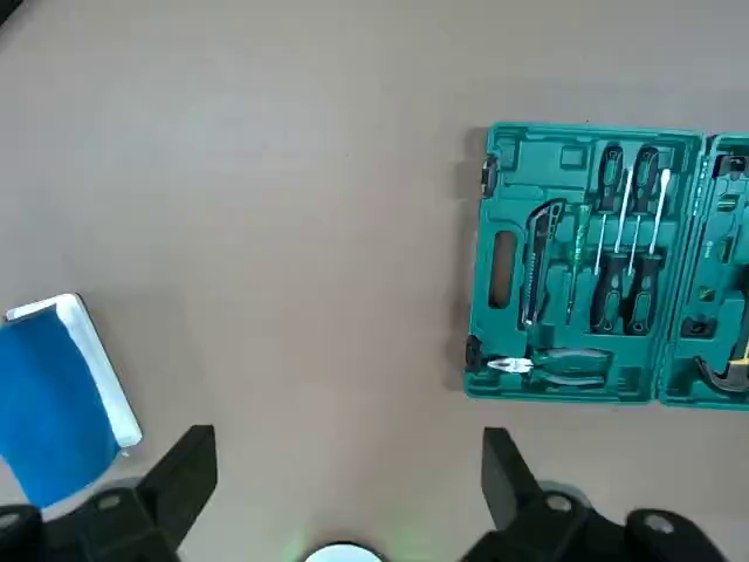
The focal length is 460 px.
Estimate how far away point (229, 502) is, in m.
0.704
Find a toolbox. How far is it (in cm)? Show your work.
Pixel: (612, 272)
Edge pixels: (605, 401), (618, 128)
Apparent span = sqrt((618 - 605)^2 + (401 - 128)^2) = 273 px
Actual span ≈ 35.3 cm
Distance = focal length * actual span / apparent span = 460 * 35.3 / 273 = 59.5 cm
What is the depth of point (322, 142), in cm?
57.1
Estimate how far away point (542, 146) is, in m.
0.550
